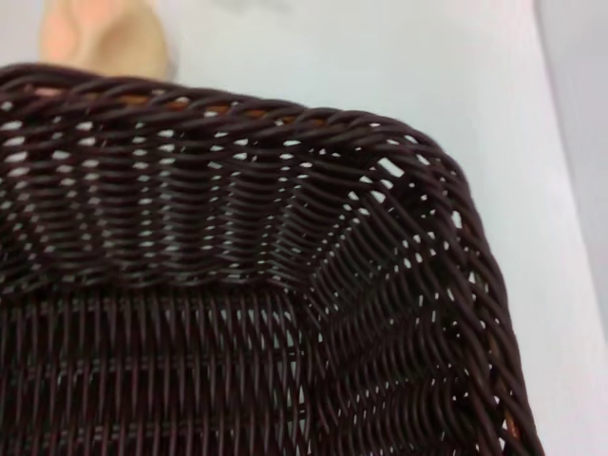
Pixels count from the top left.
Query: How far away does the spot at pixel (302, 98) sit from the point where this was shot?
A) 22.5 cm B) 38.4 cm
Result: B)
